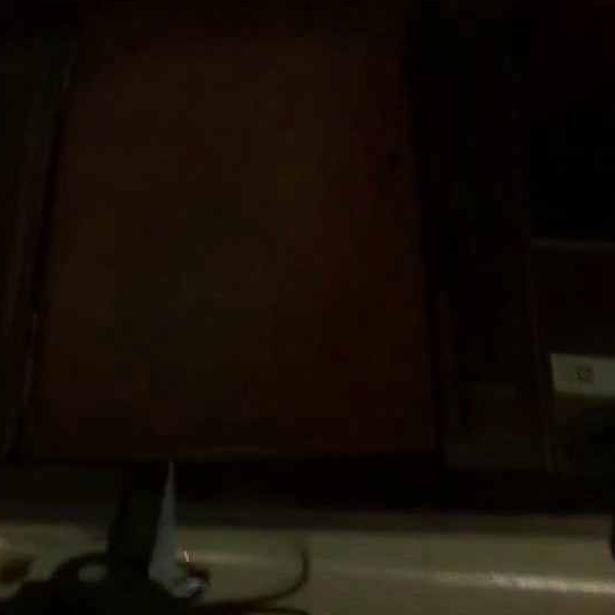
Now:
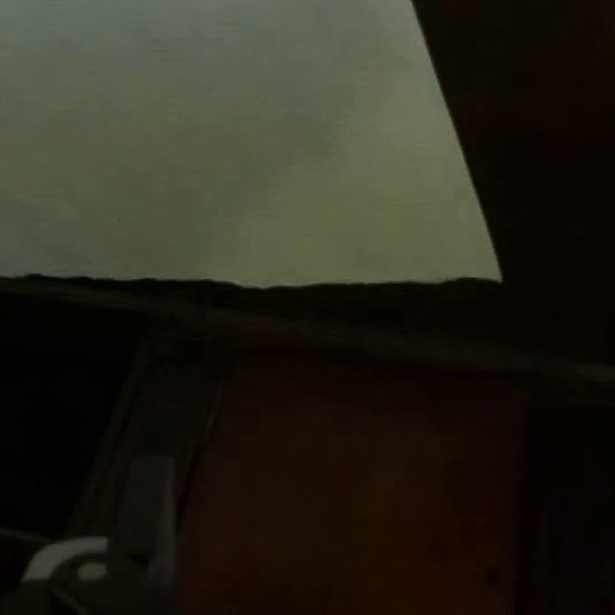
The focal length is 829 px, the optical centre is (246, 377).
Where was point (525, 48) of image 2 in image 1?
out of view
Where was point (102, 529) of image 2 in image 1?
out of view
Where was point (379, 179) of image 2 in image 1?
out of view
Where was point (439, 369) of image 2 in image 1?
out of view
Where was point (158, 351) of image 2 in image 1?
out of view
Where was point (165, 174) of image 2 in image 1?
out of view
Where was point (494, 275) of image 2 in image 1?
out of view
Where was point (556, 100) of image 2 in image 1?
out of view
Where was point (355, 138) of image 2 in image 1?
out of view
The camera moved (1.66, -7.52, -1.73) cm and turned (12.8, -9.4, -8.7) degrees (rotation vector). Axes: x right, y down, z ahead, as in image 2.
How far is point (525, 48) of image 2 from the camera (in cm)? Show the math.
In image 1: out of view, so can't triangulate
Depth ≈ 27.1 cm
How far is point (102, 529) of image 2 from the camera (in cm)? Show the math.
In image 1: out of view, so can't triangulate
Depth ≈ 37.7 cm
